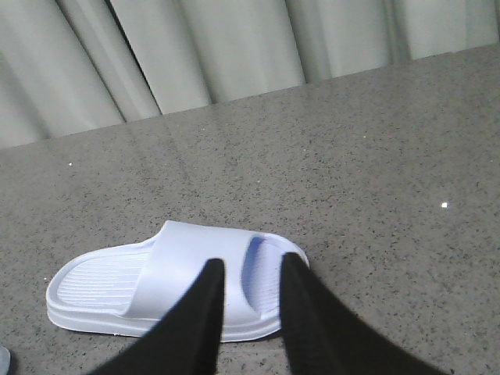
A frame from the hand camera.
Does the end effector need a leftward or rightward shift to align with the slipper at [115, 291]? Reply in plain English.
To center on the slipper at [115, 291], the arm must translate left.

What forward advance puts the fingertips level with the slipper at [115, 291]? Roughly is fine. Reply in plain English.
The along-axis distance from the fingertips to the slipper at [115, 291] works out to 7 inches.

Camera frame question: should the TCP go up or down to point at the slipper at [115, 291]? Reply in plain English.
To face the slipper at [115, 291] head-on, the arm should shift in its camera frame down.

